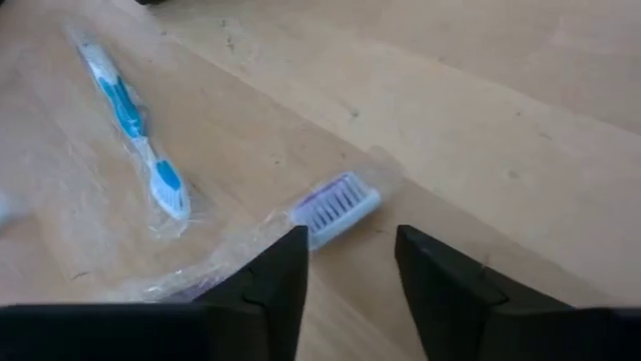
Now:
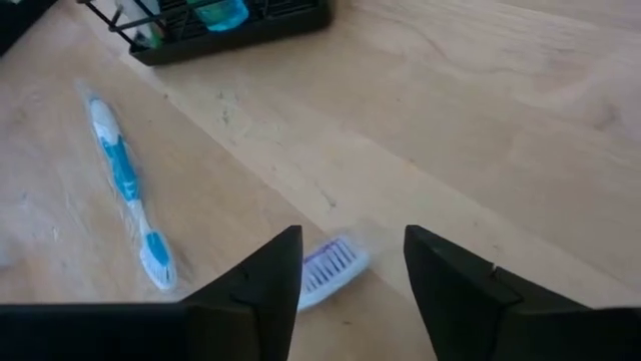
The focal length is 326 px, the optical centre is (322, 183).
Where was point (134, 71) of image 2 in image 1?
[128, 13]
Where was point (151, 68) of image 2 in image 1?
[146, 7]
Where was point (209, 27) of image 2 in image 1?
out of view
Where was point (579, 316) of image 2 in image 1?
on the gripper
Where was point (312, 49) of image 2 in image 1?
out of view
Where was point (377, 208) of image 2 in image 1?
[402, 111]
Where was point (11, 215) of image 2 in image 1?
[14, 168]
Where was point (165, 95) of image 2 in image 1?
[164, 32]
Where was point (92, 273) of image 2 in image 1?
[102, 213]
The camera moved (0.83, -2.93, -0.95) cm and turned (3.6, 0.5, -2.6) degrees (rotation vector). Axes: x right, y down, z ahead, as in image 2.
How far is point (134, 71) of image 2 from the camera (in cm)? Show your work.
Match in image 1: (128, 13)
Lens distortion: small
Without the rotation = (128, 13) rotated by (-3.6, -0.5, 2.6) degrees = (137, 29)
Parallax in y = 29 − 71 = -42 px
Pixels from centre = 29 − 183 = -154 px
Depth = (focal length × move down − pixels from centre × move ahead) / parallax = (326 × (-2.93) − (-154) × (-0.95)) / (-42) = (-955.18 − 146.3) / (-42) = -1101.48 / (-42) = 26.2 cm
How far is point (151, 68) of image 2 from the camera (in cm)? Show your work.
Match in image 1: (146, 7)
Lens distortion: small
Without the rotation = (146, 7) rotated by (-3.6, -0.5, 2.6) degrees = (155, 24)
Parallax in y = 24 − 68 = -44 px
Pixels from centre = 24 − 183 = -159 px
Depth = (focal length × move down − pixels from centre × move ahead) / parallax = (326 × (-2.93) − (-159) × (-0.95)) / (-44) = (-955.18 − 151.05) / (-44) = -1106.23 / (-44) = 25.1 cm
